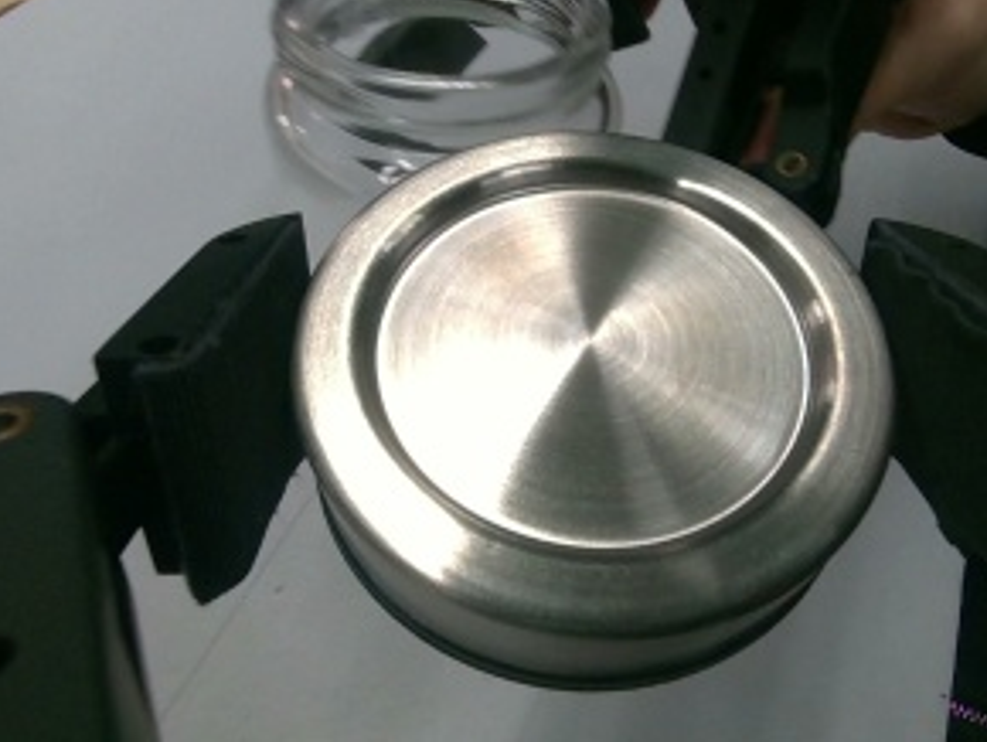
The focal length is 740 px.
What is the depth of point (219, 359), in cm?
7.7
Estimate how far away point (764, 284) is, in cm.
9.6
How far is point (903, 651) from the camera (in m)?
0.219
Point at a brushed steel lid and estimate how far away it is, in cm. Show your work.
Position in the image: (593, 403)
Endpoints: (318, 472), (880, 332)
Size in the image = √((880 − 318)² + (472 − 332)²) = 579 px
True size ≈ 6.9 cm
Distance = focal length × true size / size in the image = 740 × 6.9 / 579 = 8.8 cm
